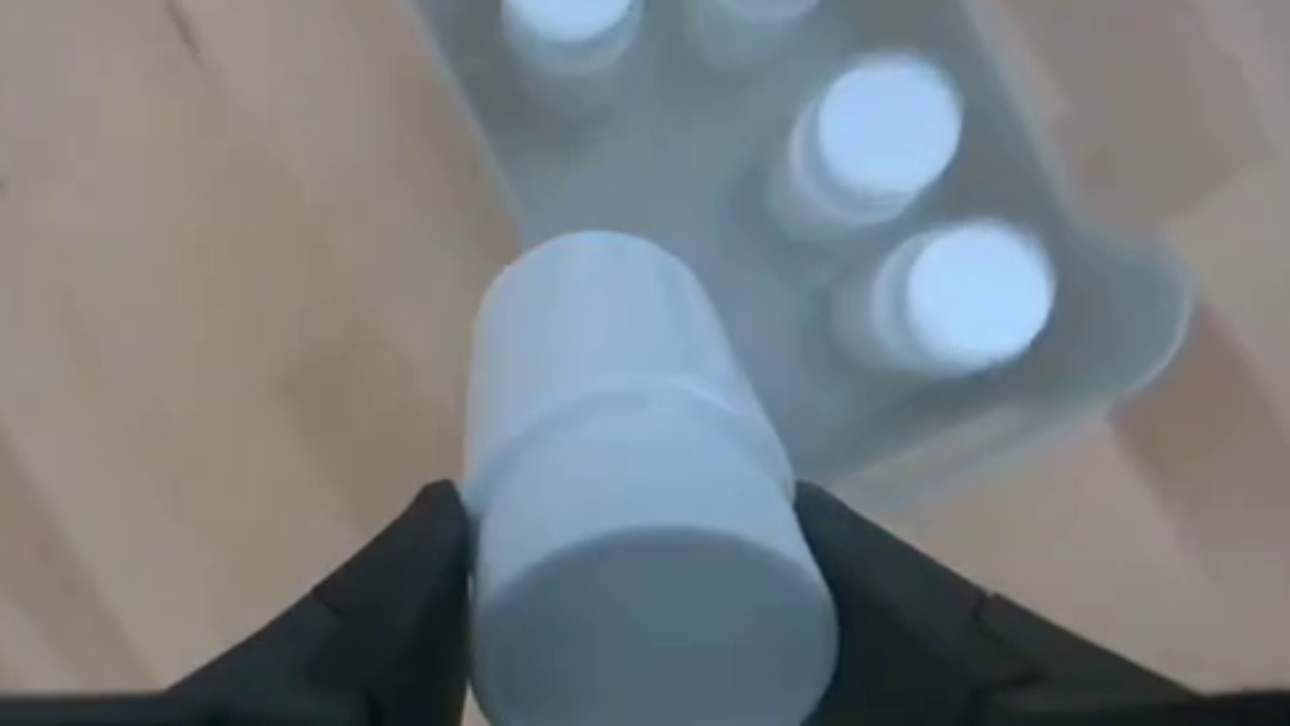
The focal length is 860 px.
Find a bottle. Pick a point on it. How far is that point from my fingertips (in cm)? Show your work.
Where the fingertips would meet: pixel (606, 546), depth ≈ 10.9 cm
Bottle: pixel (878, 128), depth ≈ 22.9 cm
Ahead = object depth - fingertip depth = 22.9 - 10.9 = 12.0 cm
Right of the fingertips ≈ 8.4 cm
Down from the fingertips ≈ -9.1 cm
Distance = √(ahead² + right² + down²) = √(12.0² + 8.4² + (-9.1)²) = 17.2 cm
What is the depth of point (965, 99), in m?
0.294
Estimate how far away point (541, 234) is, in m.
0.303
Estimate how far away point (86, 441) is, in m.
0.315
